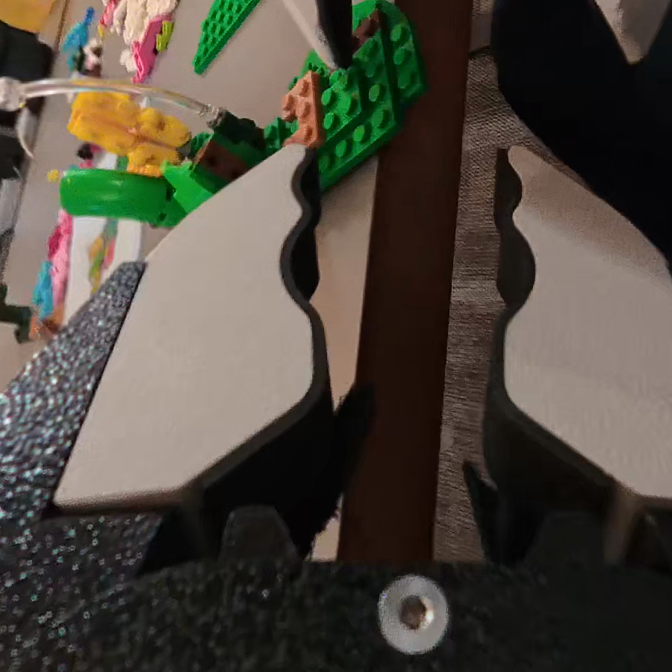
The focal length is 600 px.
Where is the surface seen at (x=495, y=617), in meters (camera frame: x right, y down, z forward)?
(0.014, 0.022, 0.055)

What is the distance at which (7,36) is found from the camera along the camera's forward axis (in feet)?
1.983

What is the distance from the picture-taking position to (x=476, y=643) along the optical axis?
5.4 cm

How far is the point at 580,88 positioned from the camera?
296 mm

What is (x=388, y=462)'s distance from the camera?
0.532 feet

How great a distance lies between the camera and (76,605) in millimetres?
63

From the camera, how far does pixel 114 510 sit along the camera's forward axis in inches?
2.75

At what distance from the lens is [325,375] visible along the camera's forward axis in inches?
3.10

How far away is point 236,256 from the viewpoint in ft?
0.314

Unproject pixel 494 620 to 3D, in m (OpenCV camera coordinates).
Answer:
(0.014, 0.022, 0.055)

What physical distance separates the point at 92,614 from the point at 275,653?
0.016 metres

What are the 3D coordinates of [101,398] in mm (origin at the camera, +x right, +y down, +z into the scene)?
(-27, 6, 79)

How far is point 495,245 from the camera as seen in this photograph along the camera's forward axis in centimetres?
102.0
